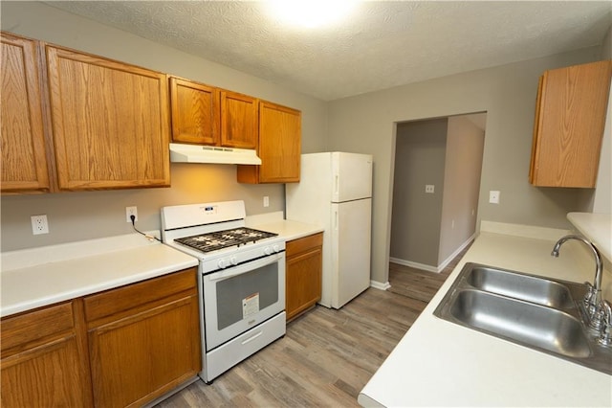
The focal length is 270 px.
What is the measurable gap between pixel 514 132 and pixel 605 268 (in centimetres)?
145

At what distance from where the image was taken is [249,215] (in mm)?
2805

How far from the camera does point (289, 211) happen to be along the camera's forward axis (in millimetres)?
3115

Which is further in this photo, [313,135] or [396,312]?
[313,135]

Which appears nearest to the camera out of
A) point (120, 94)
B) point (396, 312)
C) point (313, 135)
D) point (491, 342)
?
point (491, 342)

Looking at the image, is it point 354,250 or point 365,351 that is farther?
point 354,250

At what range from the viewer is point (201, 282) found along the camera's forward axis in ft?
5.75

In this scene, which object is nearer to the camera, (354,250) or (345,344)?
(345,344)

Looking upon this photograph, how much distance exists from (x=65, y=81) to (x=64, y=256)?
3.45ft

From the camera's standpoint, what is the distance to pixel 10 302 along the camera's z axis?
1153 mm

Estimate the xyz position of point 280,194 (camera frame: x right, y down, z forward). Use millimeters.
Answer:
(-297, -107, 3119)

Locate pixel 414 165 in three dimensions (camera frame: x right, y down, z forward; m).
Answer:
(1.63, -0.58, 3.99)

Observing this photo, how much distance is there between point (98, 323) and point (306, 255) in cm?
164

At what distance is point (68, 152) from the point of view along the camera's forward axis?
1.45m

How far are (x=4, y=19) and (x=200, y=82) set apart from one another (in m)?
1.04

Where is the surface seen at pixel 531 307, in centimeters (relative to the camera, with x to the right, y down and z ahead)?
(100, 46, 118)

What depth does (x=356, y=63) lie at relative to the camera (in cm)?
238

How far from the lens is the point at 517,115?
7.59ft

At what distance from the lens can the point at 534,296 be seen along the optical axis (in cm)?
149

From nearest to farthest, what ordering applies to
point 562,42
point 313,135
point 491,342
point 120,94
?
point 491,342
point 120,94
point 562,42
point 313,135

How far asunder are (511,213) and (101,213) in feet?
10.8

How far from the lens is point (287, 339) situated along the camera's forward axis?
92.5 inches

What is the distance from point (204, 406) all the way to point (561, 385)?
182 cm
